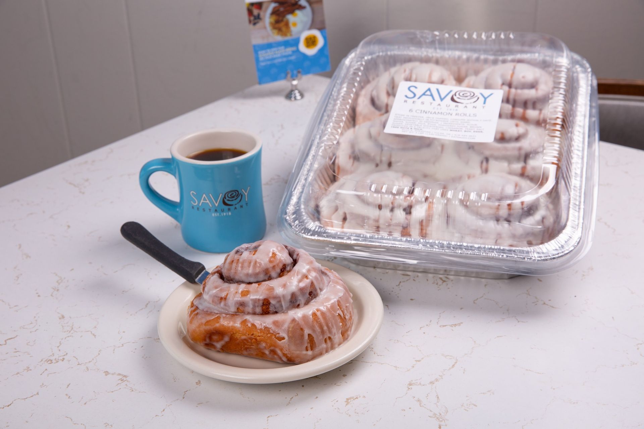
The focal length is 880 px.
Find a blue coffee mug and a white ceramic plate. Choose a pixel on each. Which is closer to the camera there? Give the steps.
Blue coffee mug: at (213, 190), depth ≈ 77.3 cm
White ceramic plate: at (260, 366), depth ≈ 67.1 cm
Compare the depths: 67.1 < 77.3
Closer: white ceramic plate
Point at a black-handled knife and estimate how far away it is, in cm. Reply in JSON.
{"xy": [163, 253], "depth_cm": 75.4}
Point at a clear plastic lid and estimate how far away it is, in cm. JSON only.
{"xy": [444, 175], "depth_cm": 80.0}
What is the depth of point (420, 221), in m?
0.775
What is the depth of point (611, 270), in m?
0.783
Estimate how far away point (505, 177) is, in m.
0.782
